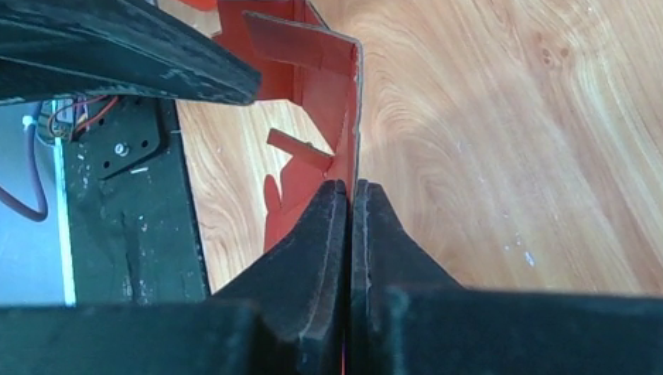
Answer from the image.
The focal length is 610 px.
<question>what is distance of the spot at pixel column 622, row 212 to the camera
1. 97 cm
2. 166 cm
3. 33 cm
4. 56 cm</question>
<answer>3</answer>
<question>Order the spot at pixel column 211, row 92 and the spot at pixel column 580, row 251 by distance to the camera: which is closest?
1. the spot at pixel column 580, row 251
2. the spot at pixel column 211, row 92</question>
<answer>2</answer>
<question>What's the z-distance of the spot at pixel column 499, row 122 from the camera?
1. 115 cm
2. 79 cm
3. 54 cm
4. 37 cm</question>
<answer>4</answer>
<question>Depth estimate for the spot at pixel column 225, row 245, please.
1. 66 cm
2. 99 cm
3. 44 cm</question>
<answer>3</answer>
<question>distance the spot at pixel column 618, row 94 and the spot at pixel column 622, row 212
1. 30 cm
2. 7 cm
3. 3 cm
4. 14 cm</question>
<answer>2</answer>
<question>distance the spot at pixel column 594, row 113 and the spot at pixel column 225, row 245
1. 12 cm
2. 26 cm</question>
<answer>2</answer>
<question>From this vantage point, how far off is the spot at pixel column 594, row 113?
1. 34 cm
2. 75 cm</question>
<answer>1</answer>
